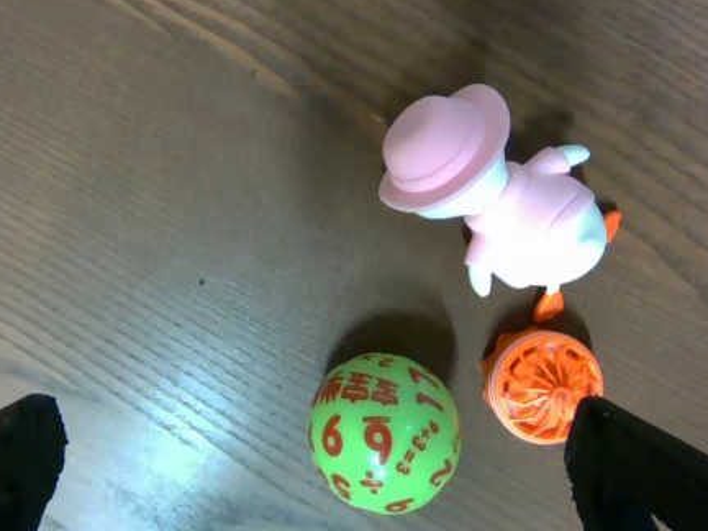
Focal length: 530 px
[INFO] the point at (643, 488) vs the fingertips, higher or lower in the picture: Lower.
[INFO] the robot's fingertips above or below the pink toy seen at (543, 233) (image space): Below.
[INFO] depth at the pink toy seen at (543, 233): 22 centimetres.
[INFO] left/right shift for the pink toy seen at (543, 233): Right: 10 centimetres.
